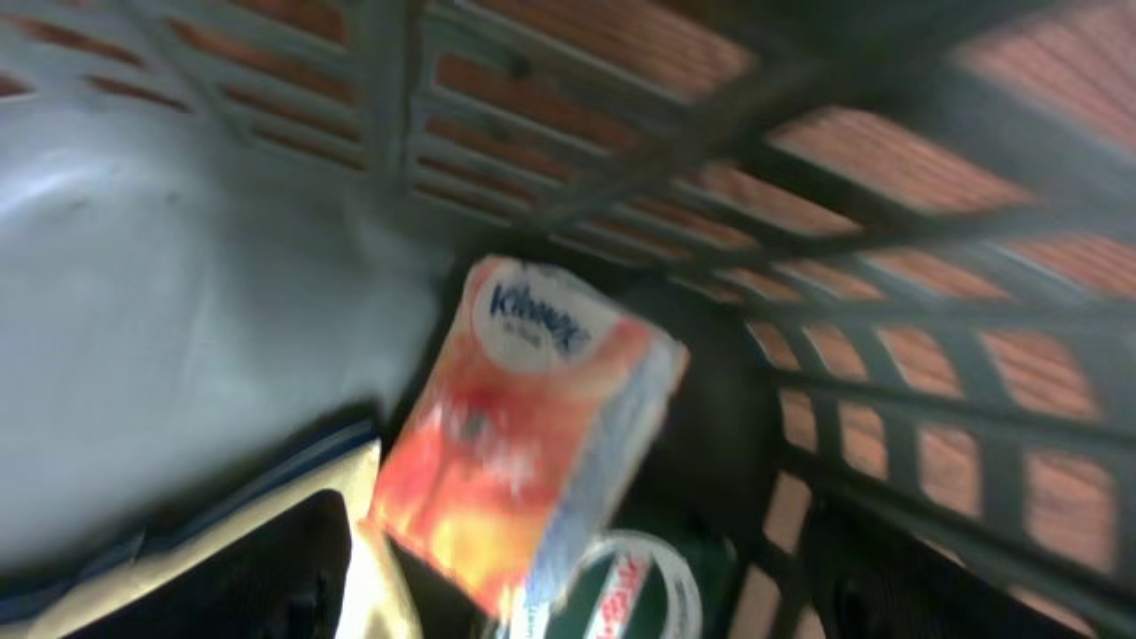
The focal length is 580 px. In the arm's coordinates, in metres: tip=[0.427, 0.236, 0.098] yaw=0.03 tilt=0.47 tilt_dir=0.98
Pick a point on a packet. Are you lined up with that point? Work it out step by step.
Packet: at (535, 423)
Spot straight below the gripper: (523, 460)
Error right in the picture ~ 0.002 m
Error up in the picture ~ 0.008 m
Picture right, in the arm's axes = (cos(yaw), sin(yaw)) = (cos(0.03), sin(0.03)) = (1.000, 0.030)
Picture up, in the arm's axes = (-sin(yaw), cos(yaw)) = (-0.030, 1.000)
Move = error right * picture right + error up * picture up = 0.002 * (1.000, 0.030) + 0.008 * (-0.030, 1.000) = (0.002, 0.008) m
Target = tip + move = (0.427, 0.236) + (0.002, 0.008) = (0.429, 0.244) m
Length of the move = sqrt(0.002**2 + 0.008**2) = 0.008 m
Lined up (within 0.02 m)? 0.008 < 0.02, so yes
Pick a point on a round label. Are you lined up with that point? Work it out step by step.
Round label: at (542, 322)
Spot straight below the gripper: (523, 460)
Error right in the picture ~ 0.005 m
Error up in the picture ~ 0.030 m
Picture right, in the arm's axes = (cos(yaw), sin(yaw)) = (cos(0.03), sin(0.03)) = (1.000, 0.030)
Picture up, in the arm's axes = (-sin(yaw), cos(yaw)) = (-0.030, 1.000)
Move = error right * picture right + error up * picture up = 0.005 * (1.000, 0.030) + 0.030 * (-0.030, 1.000) = (0.004, 0.030) m
Target = tip + move = (0.427, 0.236) + (0.004, 0.030) = (0.431, 0.266) m
Length of the move = sqrt(0.004**2 + 0.030**2) = 0.030 m
Lined up (within 0.02 m)? 0.030 >= 0.02, so no
